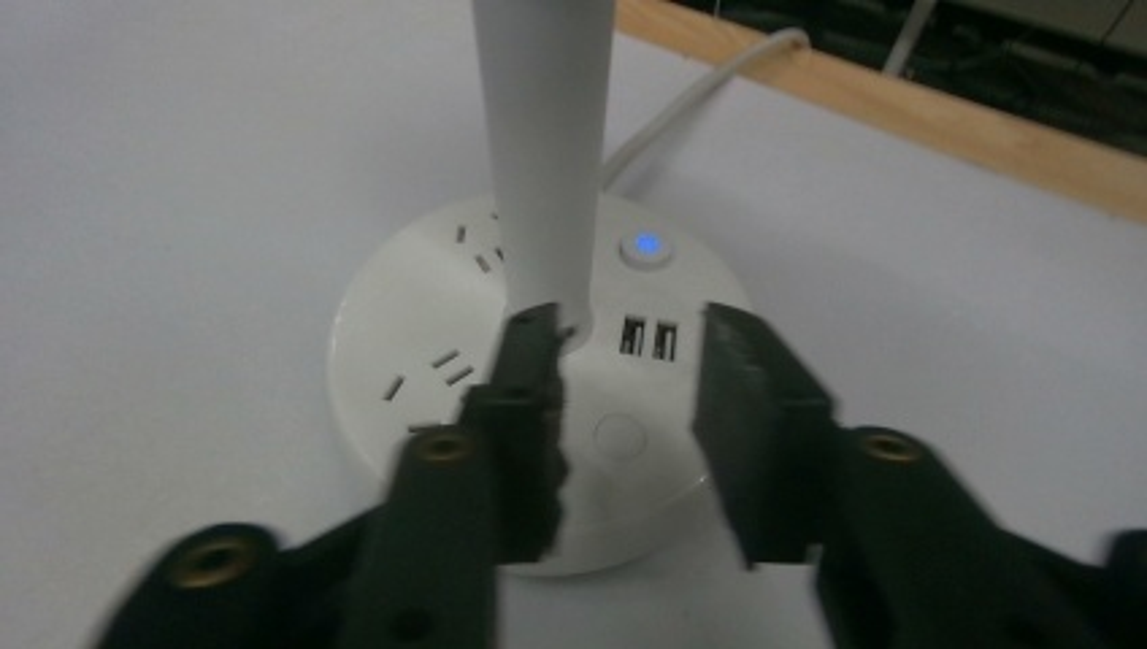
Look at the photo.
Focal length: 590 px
How far does the camera sit from the plain round button located at (618,436)? Answer: 5.4 inches
Do you know how wide the plain round button located at (618,436) is? Answer: 0.4 inches
